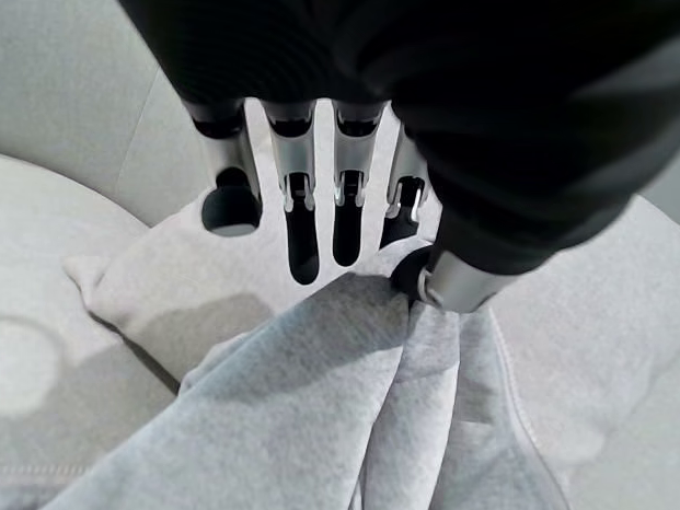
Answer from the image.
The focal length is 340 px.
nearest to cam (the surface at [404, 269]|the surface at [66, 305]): the surface at [404, 269]
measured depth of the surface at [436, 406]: 12.4 cm
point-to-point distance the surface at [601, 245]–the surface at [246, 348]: 25.8 cm
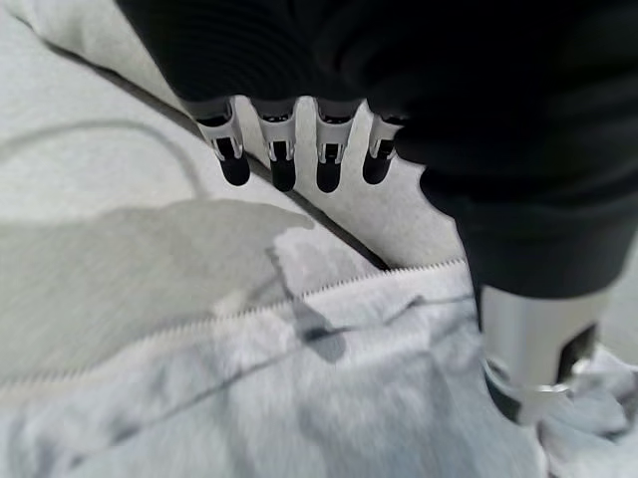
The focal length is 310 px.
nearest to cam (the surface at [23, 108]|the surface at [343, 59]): the surface at [343, 59]
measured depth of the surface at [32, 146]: 17.3 cm
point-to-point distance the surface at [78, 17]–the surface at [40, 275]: 20.9 cm
